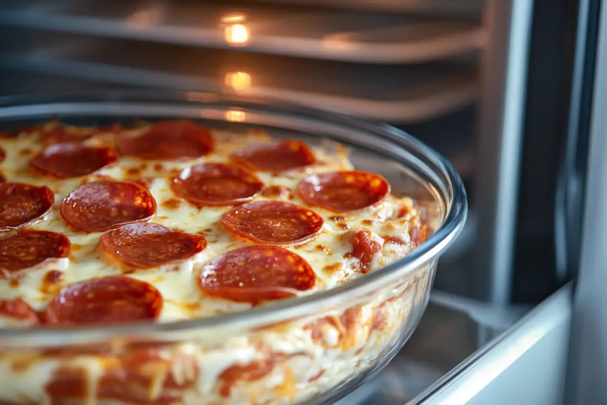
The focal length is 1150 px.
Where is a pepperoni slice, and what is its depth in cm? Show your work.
Location: (257, 275)
Endpoints: (198, 279), (313, 273)
Span in the image = sqrt((313 - 198)^2 + (279 - 273)^2) = 115 px
True span: about 3.9 cm
Distance from the camera = focal length * true span / span in the image = 1150 * 3.9 / 115 = 39.0 cm
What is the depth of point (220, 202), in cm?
44.7
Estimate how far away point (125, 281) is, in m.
0.381
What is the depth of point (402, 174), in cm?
46.8
